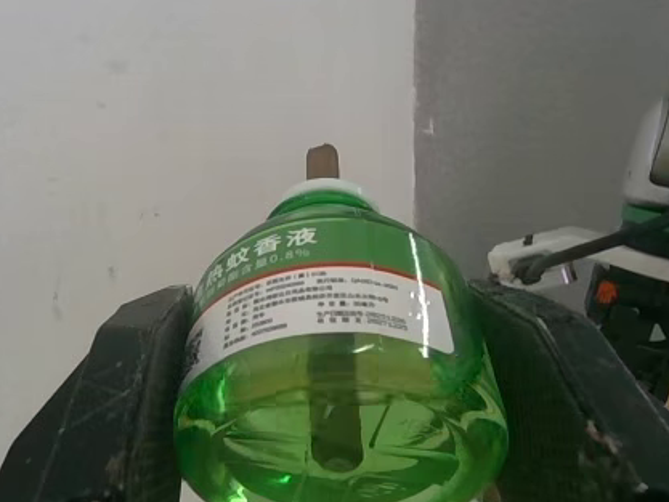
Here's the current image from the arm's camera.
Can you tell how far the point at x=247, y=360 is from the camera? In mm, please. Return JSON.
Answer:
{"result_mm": 70}
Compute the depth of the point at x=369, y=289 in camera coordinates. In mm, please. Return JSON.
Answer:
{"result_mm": 74}
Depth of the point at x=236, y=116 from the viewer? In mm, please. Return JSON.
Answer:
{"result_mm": 316}
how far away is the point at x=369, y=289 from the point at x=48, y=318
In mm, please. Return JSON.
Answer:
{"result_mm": 164}
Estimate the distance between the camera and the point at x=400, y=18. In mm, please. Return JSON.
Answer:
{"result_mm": 556}
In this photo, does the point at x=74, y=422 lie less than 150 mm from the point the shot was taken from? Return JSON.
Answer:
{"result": true}
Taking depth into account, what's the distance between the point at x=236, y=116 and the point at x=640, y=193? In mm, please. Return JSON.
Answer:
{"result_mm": 193}
